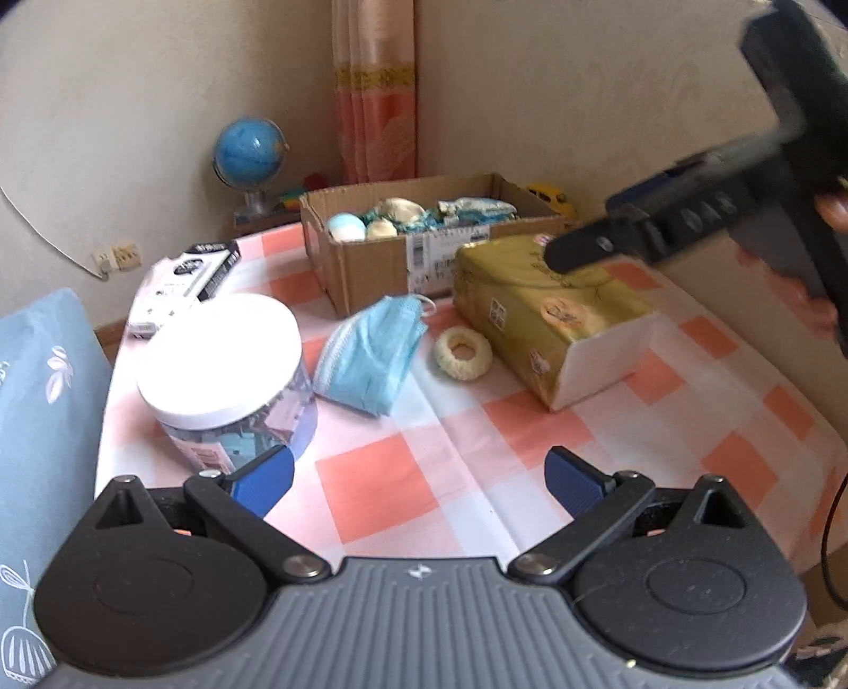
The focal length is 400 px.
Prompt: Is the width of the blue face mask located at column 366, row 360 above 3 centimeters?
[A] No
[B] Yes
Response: B

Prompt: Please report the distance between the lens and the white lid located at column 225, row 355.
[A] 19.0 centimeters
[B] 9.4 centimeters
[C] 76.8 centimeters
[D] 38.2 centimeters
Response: A

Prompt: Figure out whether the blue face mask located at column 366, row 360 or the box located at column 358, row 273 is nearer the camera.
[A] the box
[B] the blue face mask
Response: B

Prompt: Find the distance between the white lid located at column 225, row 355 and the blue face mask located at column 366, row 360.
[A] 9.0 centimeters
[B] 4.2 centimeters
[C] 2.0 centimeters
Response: A

